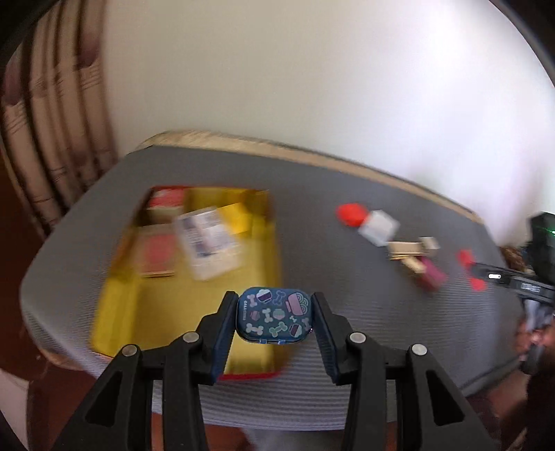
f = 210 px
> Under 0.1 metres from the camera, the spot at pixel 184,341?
yes
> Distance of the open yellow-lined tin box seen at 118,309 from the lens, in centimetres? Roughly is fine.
That's 19 centimetres.
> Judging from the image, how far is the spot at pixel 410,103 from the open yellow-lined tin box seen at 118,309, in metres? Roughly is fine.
approx 0.69 metres
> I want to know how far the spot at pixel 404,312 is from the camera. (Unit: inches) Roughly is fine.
10 inches or so.
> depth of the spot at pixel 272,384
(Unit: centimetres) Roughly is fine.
About 18 centimetres.
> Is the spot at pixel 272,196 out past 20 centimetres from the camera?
yes
